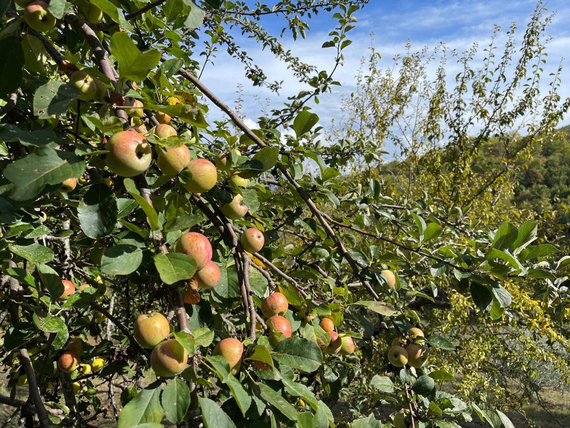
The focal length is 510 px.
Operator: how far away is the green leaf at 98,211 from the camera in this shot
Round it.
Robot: 0.72 m
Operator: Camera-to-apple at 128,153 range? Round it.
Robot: 0.66 m
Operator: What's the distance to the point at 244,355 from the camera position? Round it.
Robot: 0.74 m
